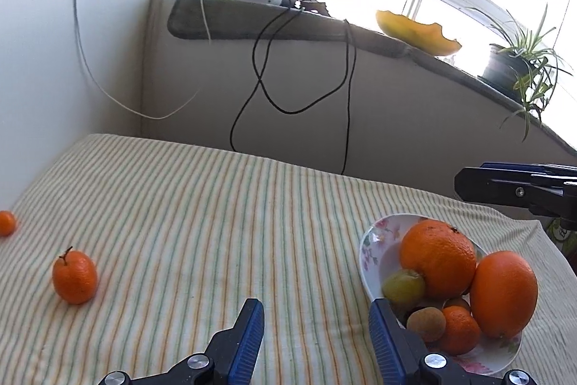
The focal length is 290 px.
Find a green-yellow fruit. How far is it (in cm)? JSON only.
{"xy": [402, 287], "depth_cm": 20.8}
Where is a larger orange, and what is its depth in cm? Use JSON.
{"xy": [434, 248], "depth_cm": 22.1}
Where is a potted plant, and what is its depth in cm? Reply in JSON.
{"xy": [523, 69], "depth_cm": 41.2}
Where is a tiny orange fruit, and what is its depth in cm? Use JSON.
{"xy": [74, 272], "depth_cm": 14.4}
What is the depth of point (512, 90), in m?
0.477
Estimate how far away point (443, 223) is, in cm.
24.1
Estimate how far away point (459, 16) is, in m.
0.943
